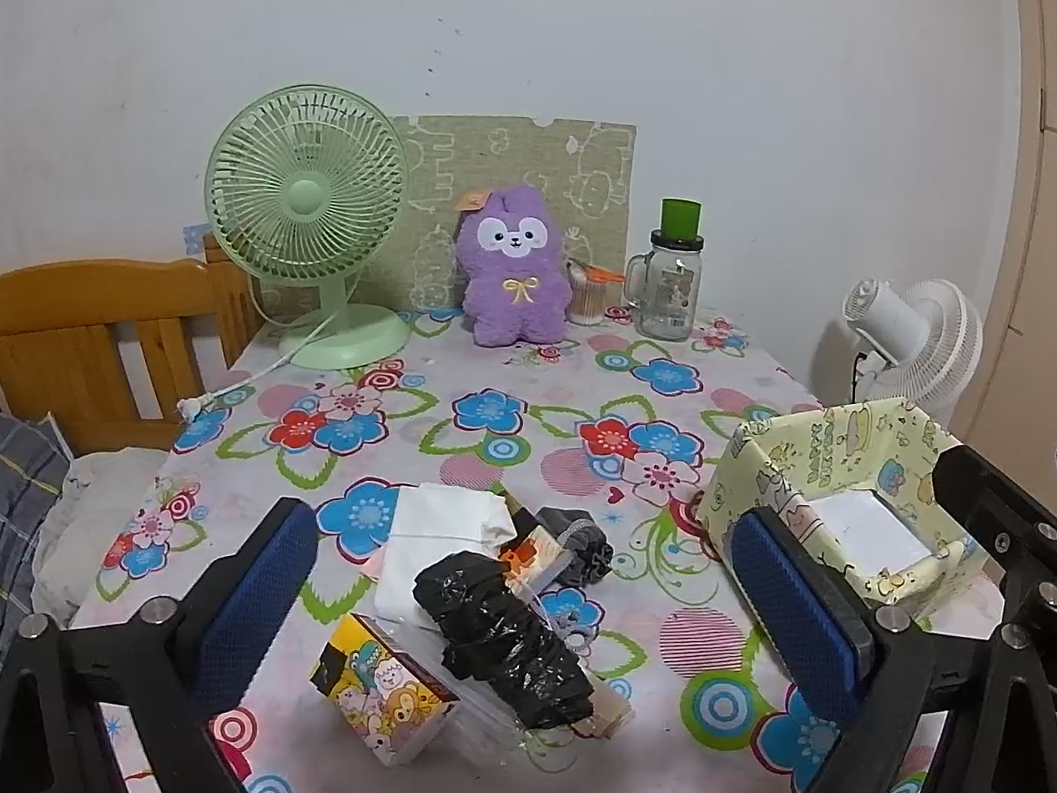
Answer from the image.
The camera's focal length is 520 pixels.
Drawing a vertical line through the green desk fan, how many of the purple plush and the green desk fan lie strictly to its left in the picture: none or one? none
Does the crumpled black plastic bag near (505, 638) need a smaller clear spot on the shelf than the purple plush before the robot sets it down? yes
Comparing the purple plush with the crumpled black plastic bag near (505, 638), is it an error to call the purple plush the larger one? no
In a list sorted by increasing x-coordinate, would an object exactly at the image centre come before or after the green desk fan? after
